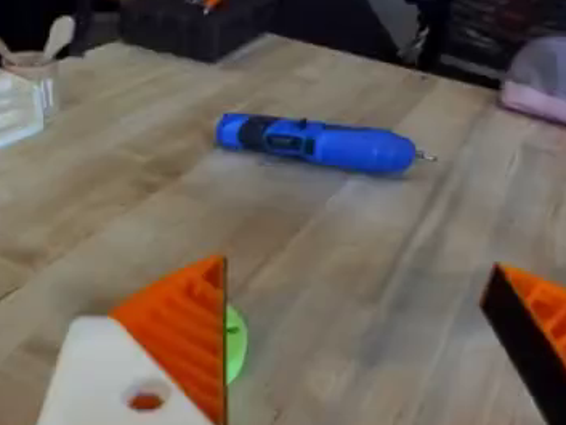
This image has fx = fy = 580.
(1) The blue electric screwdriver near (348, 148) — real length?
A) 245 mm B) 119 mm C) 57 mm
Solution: A
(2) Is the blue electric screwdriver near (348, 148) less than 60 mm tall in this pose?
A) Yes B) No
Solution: A
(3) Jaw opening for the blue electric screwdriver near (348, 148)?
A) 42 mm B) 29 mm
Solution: A
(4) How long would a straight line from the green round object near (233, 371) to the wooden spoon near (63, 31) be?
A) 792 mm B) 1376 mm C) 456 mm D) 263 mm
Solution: C
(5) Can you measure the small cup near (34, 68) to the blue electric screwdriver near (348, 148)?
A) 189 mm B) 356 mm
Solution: B
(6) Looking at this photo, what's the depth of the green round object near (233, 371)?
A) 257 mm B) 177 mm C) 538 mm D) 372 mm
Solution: D
